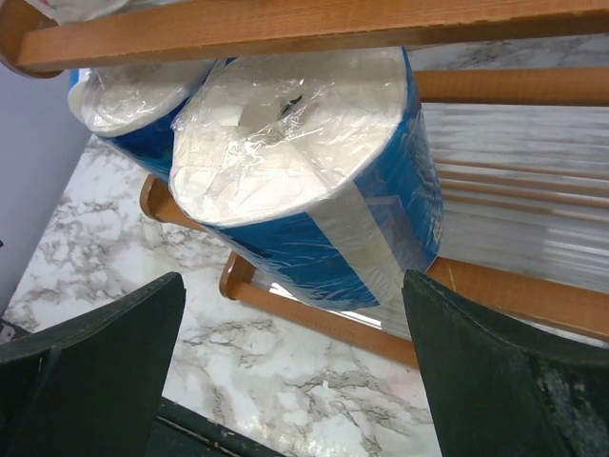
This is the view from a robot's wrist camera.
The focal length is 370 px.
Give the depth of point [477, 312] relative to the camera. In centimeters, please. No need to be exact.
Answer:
Its depth is about 10 cm.
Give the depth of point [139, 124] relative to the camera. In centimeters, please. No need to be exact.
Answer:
Its depth is about 20 cm.
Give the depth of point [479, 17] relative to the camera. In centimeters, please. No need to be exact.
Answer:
Its depth is about 9 cm.
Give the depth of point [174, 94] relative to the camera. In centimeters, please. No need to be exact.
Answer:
Its depth is about 19 cm.
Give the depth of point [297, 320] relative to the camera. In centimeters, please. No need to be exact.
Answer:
Its depth is about 37 cm.
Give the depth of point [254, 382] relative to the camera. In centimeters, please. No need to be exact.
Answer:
Its depth is about 39 cm.
